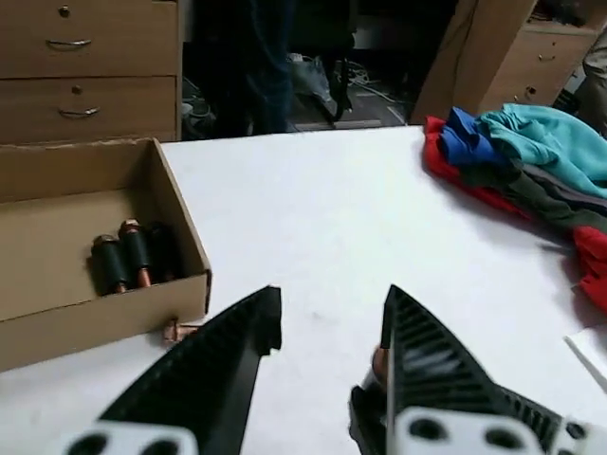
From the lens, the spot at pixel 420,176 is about 52.4 centimetres away.
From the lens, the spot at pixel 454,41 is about 208.3 centimetres away.
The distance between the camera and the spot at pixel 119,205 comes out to 37.8 centimetres.
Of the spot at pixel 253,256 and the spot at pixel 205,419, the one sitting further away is the spot at pixel 253,256.
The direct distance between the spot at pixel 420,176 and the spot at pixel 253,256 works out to 25.5 centimetres.
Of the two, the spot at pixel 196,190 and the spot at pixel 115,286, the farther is the spot at pixel 196,190.
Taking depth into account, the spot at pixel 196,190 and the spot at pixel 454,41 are 205.5 centimetres apart.
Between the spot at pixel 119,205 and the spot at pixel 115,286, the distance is 9.9 centimetres.
